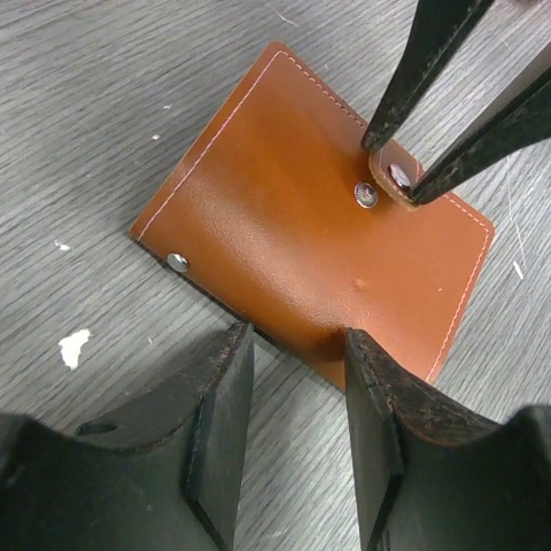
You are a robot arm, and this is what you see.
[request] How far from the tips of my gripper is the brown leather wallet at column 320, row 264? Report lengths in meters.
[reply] 0.023 metres
